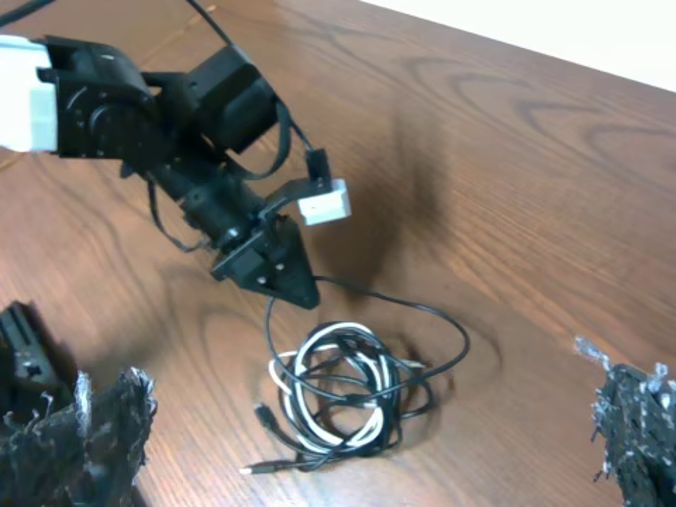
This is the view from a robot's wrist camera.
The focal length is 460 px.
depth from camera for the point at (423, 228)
53.2 cm.
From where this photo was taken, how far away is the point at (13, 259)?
72.9 cm.
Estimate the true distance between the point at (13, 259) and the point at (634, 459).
85.6 cm.
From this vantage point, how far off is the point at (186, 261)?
61.8 cm.
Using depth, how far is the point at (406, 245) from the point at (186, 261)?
29.6 cm.
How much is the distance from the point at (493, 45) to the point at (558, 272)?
38.9 cm.
